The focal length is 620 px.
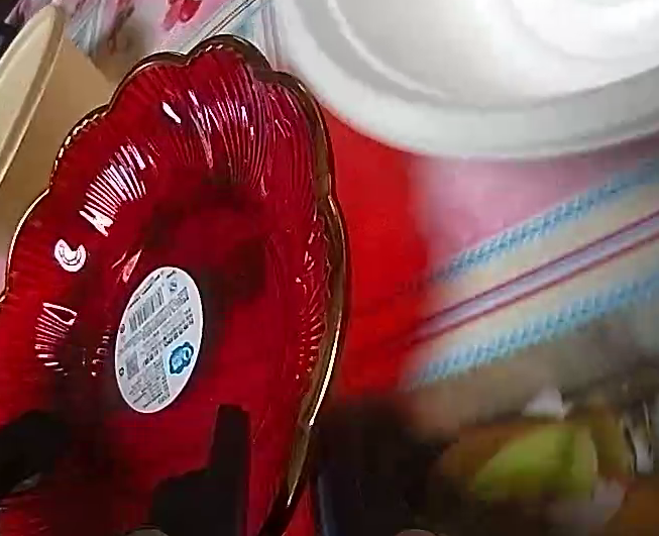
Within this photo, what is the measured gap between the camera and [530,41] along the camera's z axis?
12.9 cm

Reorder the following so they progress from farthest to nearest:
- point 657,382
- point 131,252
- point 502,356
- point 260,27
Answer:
point 260,27, point 131,252, point 502,356, point 657,382

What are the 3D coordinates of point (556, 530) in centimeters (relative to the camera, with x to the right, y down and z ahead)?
(4.1, 4.6, 9.8)

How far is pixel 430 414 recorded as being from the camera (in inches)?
4.89

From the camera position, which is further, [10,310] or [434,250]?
[10,310]

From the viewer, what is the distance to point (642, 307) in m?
0.102

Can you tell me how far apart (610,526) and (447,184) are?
0.082 meters

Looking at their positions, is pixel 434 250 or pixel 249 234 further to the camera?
pixel 249 234

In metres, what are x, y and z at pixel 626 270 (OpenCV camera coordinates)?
(0.055, 0.000, 0.106)

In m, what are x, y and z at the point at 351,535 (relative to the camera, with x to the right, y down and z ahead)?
(0.004, 0.037, 0.081)

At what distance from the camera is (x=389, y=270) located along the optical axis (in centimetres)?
14.4

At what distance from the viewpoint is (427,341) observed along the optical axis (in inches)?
5.14

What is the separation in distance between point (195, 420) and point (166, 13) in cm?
21.5

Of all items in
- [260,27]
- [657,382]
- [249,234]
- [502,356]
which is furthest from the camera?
[260,27]

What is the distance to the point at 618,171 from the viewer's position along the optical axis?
11.3 centimetres

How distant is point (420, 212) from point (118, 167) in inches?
3.88

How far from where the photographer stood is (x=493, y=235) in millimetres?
128

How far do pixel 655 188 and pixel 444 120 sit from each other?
0.049 meters

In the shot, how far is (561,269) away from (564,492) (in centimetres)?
4.2

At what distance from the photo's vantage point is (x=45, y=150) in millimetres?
230

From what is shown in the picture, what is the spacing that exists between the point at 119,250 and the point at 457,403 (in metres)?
0.122

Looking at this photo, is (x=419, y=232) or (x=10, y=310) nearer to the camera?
(x=419, y=232)

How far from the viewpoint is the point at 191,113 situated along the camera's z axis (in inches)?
6.67
